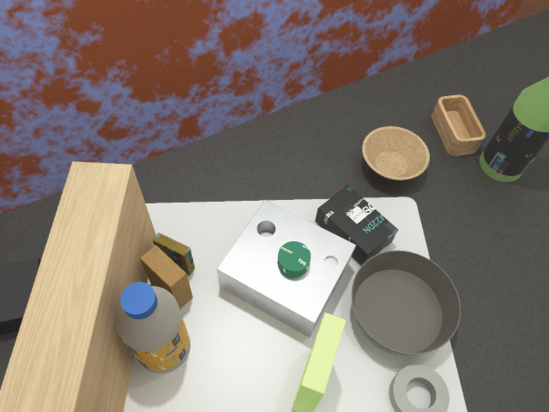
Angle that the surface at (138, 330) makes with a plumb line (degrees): 30
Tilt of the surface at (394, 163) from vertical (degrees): 90
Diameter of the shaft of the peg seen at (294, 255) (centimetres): 3.7
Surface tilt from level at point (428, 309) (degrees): 0
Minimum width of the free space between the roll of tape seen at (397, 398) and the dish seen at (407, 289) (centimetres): 1.0
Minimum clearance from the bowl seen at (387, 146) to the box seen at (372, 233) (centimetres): 4.4
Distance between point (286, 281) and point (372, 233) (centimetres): 13.2
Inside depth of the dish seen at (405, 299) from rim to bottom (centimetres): 3.4
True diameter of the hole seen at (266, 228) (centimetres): 2.3
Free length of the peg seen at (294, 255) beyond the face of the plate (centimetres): 1.8
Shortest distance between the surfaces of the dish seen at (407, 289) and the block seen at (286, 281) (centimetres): 1.5
